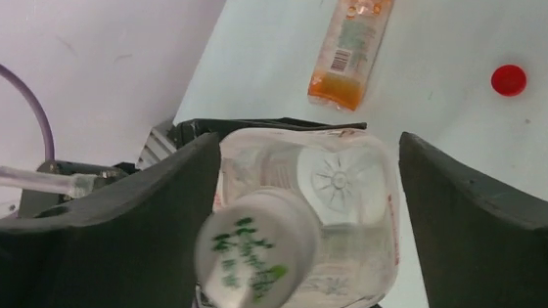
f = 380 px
If the white cap at [258, 246] and the orange-liquid bottle were both measured, the longer would be the orange-liquid bottle.
If the robot picked up the orange-liquid bottle, it would carry it to the white cap at [258, 246] by moving it to the left in the frame.
depth from camera, the orange-liquid bottle vs the white cap at [258, 246]: farther
The vertical direction in the picture that takes the orange-liquid bottle to the white cap at [258, 246] is down.
